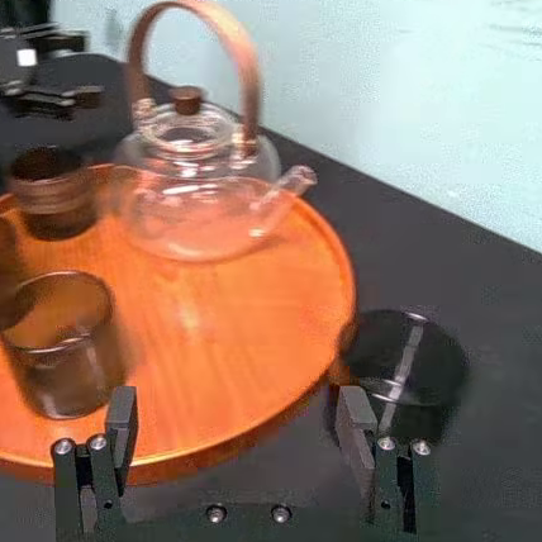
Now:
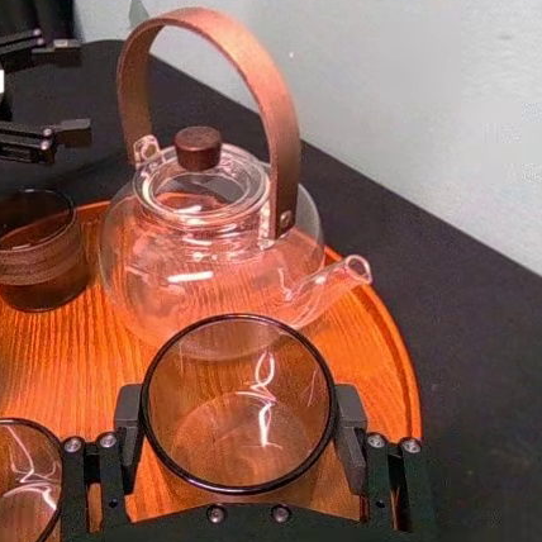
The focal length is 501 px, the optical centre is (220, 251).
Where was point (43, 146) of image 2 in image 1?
[66, 103]
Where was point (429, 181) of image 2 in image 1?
[360, 148]
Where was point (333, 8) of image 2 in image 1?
[282, 16]
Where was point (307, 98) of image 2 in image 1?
[263, 90]
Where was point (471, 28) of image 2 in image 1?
[382, 26]
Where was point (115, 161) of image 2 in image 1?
[105, 141]
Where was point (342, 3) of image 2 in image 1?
[289, 11]
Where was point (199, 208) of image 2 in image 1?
[188, 141]
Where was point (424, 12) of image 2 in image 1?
[349, 15]
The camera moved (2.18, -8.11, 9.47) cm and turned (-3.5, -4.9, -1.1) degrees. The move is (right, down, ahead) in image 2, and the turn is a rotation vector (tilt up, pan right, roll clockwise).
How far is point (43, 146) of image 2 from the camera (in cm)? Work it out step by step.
Match in image 1: (66, 103)
Lens distortion: small
With the camera's turn undone = (66, 103) rotated by (3.5, 4.9, 1.1) degrees = (112, 70)
Parallax in y = 70 - 146 = -76 px
Pixels from centre = 70 - 251 = -181 px
Depth = (focal length × move down - pixels from centre × move ahead) / parallax = (501 × (-8.11) - (-181) × 9.47) / (-76) = (-4063.11 - (-1714.07)) / (-76) = -2349.04 / (-76) = 30.9 cm
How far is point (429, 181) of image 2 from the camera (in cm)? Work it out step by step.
Match in image 1: (360, 148)
Lens distortion: small
With the camera's turn undone = (360, 148) rotated by (3.5, 4.9, 1.1) degrees = (412, 115)
Parallax in y = 115 - 181 = -66 px
Pixels from centre = 115 - 251 = -136 px
Depth = (focal length × move down - pixels from centre × move ahead) / parallax = (501 × (-8.11) - (-136) × 9.47) / (-66) = (-4063.11 - (-1287.92)) / (-66) = -2775.19 / (-66) = 42.0 cm
